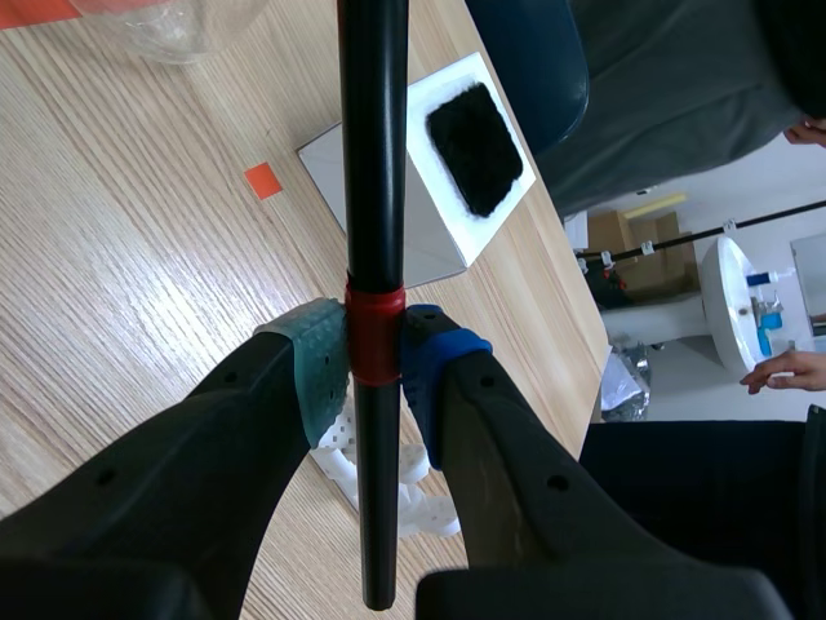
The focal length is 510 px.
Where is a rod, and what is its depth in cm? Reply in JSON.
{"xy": [376, 169], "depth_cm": 9.7}
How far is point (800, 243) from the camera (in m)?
2.199
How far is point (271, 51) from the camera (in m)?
0.328
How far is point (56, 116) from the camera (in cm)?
22.3
